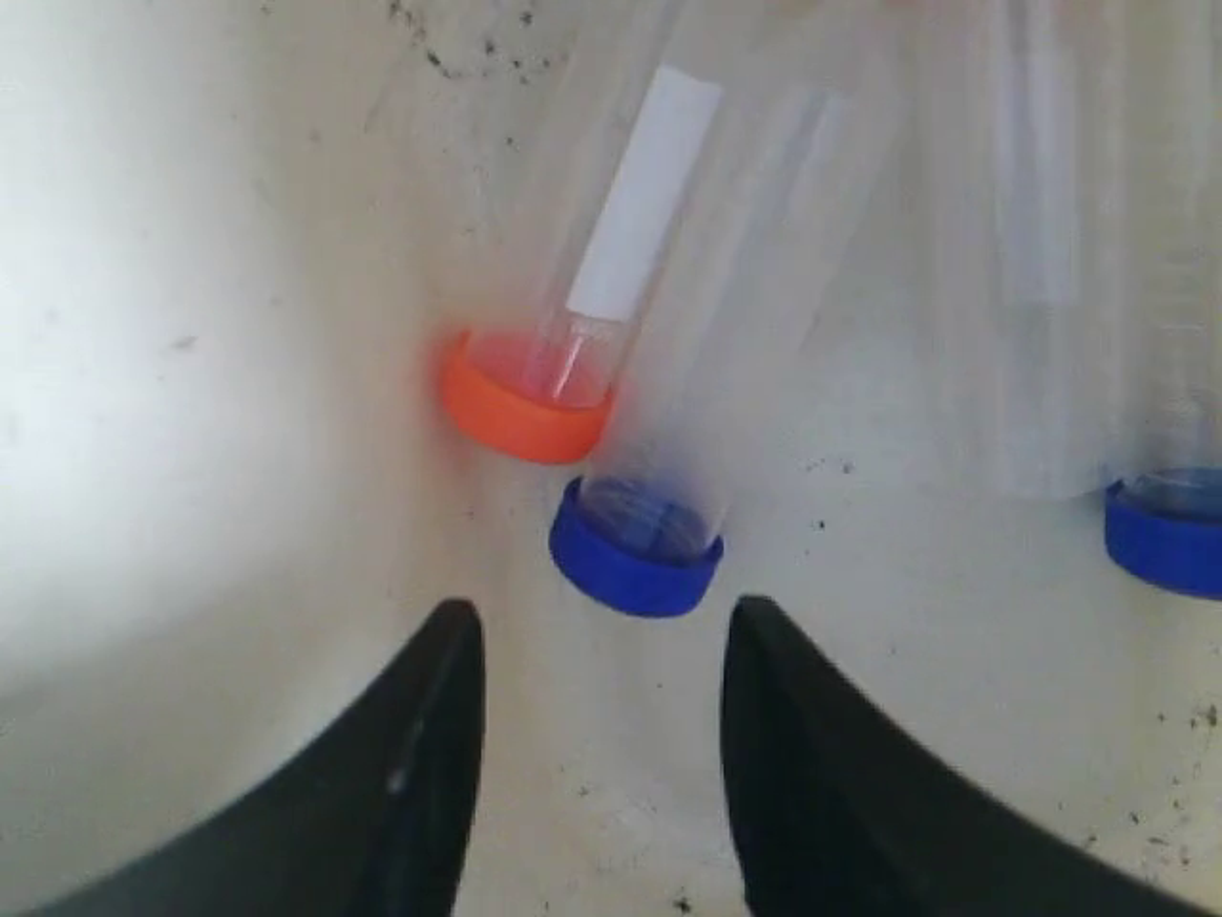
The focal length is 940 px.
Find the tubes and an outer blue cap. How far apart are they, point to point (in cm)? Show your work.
Tubes: at (650, 251), depth ≈ 18.9 cm
Outer blue cap: at (1165, 537), depth ≈ 16.5 cm
Gap across the image ≈ 10.4 cm
Depth gap = 18.9 - 16.5 = 2.4 cm
Total distance = sqrt(gap across the image^2 + depth gap^2) = sqrt(10.4^2 + 2.4^2) = 10.7 cm
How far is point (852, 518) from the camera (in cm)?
19.9
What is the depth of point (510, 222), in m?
0.194
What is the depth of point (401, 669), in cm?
9.7
